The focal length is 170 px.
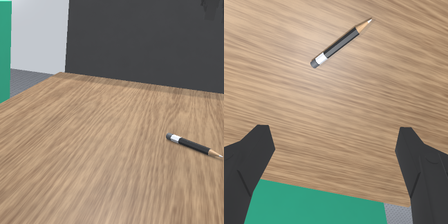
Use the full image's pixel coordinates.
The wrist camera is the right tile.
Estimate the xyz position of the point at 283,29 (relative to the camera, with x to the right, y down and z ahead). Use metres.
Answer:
(-0.070, -0.110, 0.239)

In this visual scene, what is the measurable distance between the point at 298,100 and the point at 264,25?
0.118 m

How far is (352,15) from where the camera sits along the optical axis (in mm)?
223

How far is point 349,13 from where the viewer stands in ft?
0.729

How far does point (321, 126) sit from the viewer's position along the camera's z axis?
331mm

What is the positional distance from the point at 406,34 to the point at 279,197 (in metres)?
0.565

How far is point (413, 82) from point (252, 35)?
245mm

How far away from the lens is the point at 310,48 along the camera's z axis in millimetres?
250

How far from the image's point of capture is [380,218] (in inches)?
23.40

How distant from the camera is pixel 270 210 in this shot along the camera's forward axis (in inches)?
20.60

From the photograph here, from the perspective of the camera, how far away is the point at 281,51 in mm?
256

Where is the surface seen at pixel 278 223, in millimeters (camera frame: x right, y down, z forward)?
(-162, 311, 503)

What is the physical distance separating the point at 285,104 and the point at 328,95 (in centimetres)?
7.7

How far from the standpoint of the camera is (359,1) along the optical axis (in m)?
0.214

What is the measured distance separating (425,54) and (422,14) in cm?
5.4

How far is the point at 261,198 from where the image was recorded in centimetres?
54.1

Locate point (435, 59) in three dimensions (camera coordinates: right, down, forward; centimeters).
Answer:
(14.7, -7.7, 24.7)

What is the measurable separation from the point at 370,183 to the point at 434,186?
417mm
